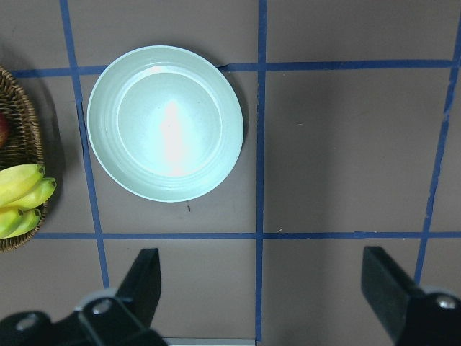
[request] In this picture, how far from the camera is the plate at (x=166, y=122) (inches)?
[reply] The camera is 17.2in from the plate at (x=166, y=122).
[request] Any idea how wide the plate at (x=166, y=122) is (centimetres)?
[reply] The plate at (x=166, y=122): about 19.4cm.
